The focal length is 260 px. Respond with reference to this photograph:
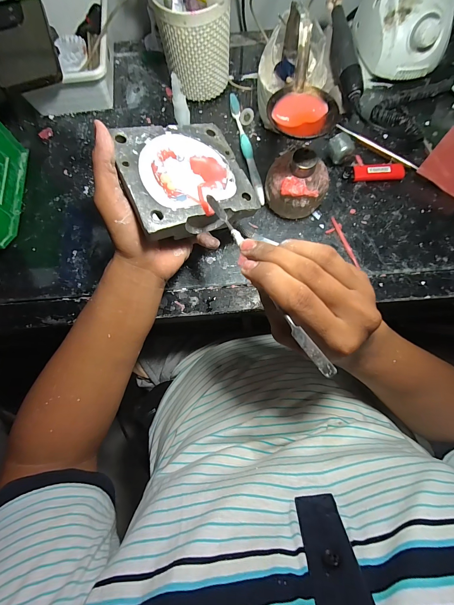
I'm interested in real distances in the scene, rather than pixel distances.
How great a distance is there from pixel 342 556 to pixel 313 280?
0.175 metres

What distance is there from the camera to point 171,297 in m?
0.331

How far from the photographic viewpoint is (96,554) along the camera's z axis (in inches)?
9.02

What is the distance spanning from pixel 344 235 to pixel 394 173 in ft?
0.372

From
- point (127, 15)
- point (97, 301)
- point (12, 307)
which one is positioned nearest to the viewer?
point (97, 301)

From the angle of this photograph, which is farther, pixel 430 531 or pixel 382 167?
pixel 382 167

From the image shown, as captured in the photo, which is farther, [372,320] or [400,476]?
[400,476]

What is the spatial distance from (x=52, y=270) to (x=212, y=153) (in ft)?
0.813

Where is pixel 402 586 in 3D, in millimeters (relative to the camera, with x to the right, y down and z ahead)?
(99, 161, 148)

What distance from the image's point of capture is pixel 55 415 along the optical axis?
10.52 inches

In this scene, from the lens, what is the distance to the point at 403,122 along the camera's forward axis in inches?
14.27

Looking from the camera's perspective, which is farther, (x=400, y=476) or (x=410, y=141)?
(x=410, y=141)

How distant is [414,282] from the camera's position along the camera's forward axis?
1.074 ft

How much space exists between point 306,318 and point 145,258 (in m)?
0.172

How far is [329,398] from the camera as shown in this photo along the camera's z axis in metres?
0.303

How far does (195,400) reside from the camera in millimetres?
342

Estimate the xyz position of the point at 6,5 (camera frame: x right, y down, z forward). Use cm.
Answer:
(-30.3, -40.8, 36.0)

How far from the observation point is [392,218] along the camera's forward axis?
13.67 inches

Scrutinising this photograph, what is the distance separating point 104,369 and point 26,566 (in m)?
0.156

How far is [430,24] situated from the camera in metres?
0.342

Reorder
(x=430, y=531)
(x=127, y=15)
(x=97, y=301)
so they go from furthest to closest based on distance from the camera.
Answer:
(x=127, y=15)
(x=97, y=301)
(x=430, y=531)

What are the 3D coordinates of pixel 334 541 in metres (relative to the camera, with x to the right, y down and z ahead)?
(0.071, 0.159, 0.174)

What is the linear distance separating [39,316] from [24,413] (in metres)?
0.117
